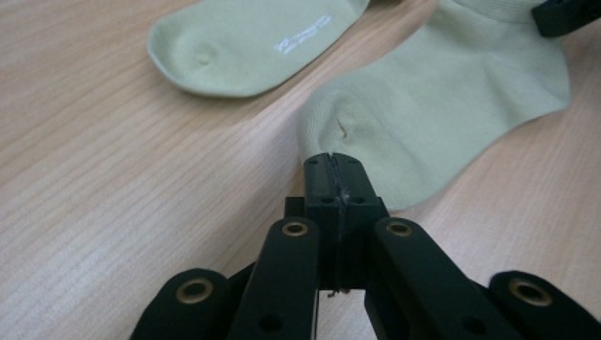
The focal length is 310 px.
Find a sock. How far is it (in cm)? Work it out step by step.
Position in the image: (414, 112)
Edge pixels: (399, 47), (472, 158)
Size in pixels = √((472 − 399)² + (158 − 47)²) = 133 px
Physical size ≈ 7.9 cm
Distance = focal length × physical size / size in pixels = 310 × 7.9 / 133 = 18.4 cm
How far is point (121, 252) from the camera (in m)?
0.127
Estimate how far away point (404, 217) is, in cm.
13.9
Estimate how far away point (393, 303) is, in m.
0.067
